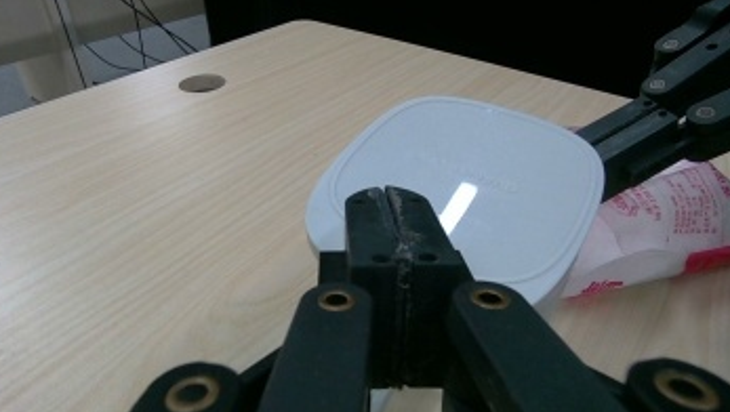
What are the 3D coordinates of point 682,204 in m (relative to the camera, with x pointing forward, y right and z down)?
(0.249, 0.169, -0.001)

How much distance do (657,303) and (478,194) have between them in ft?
0.613

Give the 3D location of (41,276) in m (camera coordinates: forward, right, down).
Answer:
(0.247, -0.181, 0.039)

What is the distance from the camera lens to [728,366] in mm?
229

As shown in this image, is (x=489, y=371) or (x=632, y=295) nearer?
(x=489, y=371)

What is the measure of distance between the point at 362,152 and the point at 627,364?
17.3 cm

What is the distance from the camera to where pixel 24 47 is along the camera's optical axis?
134.5cm

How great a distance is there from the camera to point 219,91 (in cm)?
44.8

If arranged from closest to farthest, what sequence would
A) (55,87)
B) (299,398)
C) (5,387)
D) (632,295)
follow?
(299,398)
(5,387)
(632,295)
(55,87)

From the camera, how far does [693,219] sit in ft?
0.821

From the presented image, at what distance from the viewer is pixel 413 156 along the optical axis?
0.155m

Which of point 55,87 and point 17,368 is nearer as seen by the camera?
point 17,368

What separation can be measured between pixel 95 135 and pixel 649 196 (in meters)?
0.396

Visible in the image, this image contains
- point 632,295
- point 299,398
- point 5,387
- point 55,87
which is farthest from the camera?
point 55,87

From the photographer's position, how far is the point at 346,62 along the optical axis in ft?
1.725

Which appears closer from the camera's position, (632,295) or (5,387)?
(5,387)

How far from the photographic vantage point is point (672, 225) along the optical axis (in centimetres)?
24.4

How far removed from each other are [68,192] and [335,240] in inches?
10.56

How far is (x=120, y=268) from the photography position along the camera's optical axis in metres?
0.256

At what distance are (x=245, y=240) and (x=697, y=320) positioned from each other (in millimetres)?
256

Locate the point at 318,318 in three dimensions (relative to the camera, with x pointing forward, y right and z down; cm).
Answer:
(6.8, -0.7, 1.7)

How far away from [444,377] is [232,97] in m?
0.406

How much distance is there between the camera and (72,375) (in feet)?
0.670
